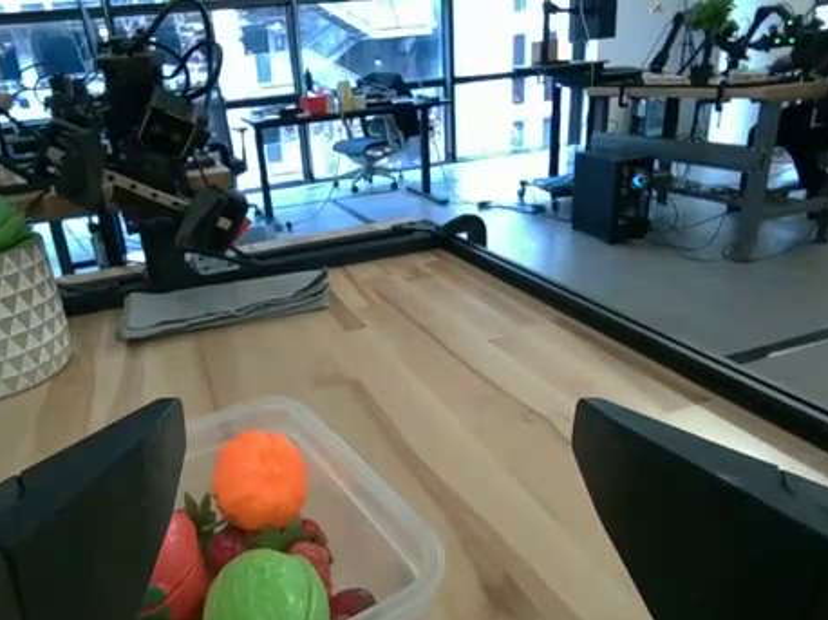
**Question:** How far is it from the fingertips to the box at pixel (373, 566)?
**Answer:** approx. 23.1 cm

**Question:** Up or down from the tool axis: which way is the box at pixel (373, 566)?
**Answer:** down

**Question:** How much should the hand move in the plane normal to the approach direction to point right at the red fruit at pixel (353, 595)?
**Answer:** 0.5 cm left, 15.8 cm down

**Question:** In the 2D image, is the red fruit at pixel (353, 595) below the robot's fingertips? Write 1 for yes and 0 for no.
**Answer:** 1

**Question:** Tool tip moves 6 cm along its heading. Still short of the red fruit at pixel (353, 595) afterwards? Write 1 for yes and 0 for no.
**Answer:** 1

